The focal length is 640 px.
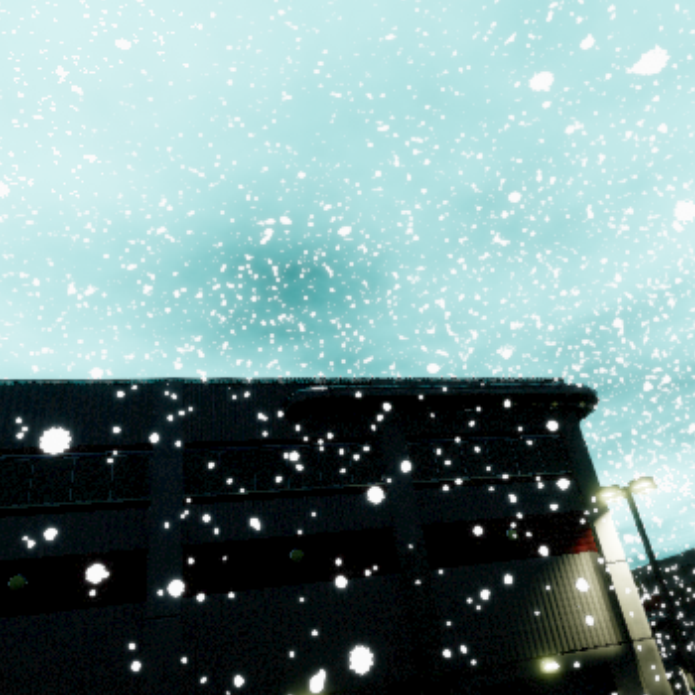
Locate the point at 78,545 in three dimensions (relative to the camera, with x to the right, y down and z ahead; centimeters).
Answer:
(-791, 574, 2003)

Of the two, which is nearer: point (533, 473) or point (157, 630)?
point (157, 630)

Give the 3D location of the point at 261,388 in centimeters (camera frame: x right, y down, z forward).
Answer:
(-311, 140, 2401)

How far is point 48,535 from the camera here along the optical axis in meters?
9.83

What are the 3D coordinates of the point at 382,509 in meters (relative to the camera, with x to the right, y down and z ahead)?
(1.31, 5.56, 23.07)

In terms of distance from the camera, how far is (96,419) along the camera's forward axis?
71.8ft

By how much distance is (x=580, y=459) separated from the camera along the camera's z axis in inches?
1026

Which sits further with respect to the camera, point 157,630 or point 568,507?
point 568,507

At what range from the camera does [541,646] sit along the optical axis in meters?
22.3

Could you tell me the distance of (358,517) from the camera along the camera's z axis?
22712mm

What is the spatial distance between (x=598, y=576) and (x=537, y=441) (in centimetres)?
526

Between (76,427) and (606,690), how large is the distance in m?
19.7

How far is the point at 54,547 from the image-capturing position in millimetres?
19836

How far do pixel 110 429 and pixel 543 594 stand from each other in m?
15.9

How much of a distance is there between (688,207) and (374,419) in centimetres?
2105

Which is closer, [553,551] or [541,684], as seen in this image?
[541,684]

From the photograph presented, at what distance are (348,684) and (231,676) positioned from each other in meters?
3.48

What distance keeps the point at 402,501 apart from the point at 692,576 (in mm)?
42947

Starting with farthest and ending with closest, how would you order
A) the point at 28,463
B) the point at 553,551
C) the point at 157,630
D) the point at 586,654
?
the point at 553,551
the point at 586,654
the point at 28,463
the point at 157,630

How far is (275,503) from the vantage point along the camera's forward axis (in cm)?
2215

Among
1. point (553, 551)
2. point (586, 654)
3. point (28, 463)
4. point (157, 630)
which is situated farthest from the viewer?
point (553, 551)

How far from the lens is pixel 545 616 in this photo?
899 inches

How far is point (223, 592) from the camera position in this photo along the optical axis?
807 inches
